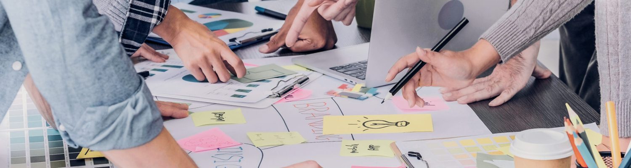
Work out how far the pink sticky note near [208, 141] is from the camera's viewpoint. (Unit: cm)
134 centimetres

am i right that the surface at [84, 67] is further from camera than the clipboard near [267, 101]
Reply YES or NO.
NO

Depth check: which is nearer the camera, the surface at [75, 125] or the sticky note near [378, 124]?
the surface at [75, 125]

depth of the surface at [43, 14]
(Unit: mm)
992 millimetres

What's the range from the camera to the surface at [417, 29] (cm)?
155 centimetres

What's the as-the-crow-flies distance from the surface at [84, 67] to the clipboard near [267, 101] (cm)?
54 centimetres

